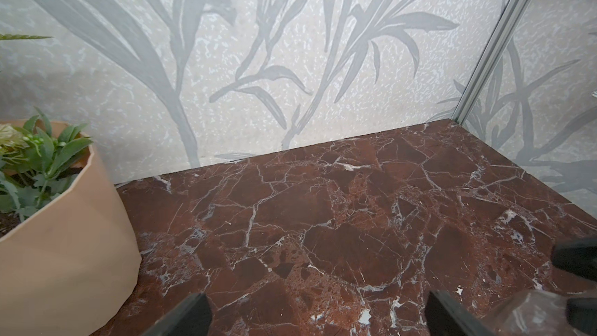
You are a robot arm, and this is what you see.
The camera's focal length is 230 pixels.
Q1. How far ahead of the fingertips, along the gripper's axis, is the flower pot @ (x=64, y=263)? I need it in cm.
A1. Around 8.6 cm.

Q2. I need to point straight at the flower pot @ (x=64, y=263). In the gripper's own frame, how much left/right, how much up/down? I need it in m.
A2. Left by 0.224 m and down by 0.070 m.

